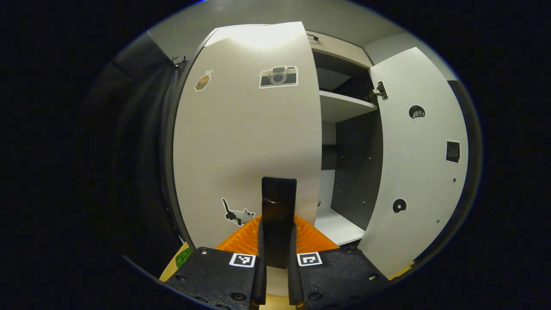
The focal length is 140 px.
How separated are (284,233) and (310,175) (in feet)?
0.248

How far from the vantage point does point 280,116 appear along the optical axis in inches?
6.20

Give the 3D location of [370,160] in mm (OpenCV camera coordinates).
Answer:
(132, 6, 156)

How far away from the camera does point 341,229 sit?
0.541 ft

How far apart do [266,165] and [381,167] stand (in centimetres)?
14.6

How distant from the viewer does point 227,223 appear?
174 mm

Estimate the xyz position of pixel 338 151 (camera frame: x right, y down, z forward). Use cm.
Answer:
(12.3, -1.2, 24.6)

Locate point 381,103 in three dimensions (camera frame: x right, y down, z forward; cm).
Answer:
(13.3, -7.5, 12.1)

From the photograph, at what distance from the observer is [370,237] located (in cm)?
12.4

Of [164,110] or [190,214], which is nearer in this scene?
[190,214]

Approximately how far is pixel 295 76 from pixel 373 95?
11.0 centimetres

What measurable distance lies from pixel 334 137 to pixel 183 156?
0.272 meters

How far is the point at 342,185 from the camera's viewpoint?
0.229m

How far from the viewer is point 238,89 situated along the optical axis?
16.2cm

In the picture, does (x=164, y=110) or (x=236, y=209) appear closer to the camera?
(x=236, y=209)

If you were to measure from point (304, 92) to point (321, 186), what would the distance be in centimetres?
19.8

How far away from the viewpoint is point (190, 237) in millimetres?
177

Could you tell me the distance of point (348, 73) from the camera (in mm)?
153

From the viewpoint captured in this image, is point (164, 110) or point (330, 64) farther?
point (164, 110)

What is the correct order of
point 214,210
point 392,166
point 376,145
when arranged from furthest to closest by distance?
point 214,210, point 376,145, point 392,166

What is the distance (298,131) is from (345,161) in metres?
0.129

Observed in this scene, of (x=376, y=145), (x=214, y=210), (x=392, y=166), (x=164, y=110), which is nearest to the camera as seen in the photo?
(x=392, y=166)

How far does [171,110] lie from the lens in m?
0.180
